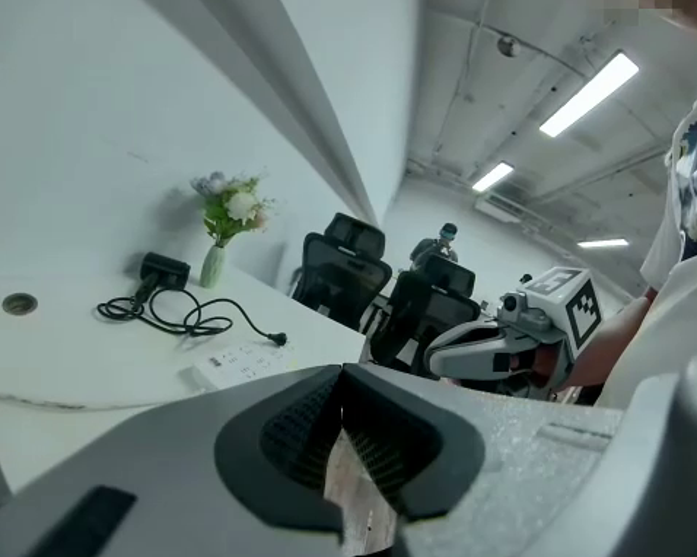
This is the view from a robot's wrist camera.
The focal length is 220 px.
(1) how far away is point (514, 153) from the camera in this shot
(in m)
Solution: 2.738 meters, roughly.
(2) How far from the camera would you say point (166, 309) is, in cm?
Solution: Somewhere near 40.3 centimeters.
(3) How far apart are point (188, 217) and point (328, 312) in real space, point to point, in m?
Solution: About 0.944 meters, straight-line.
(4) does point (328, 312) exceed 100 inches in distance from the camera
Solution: No
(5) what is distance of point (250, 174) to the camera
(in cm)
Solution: Close to 70.9 centimeters.
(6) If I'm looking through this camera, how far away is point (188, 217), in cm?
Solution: Close to 54.8 centimeters.
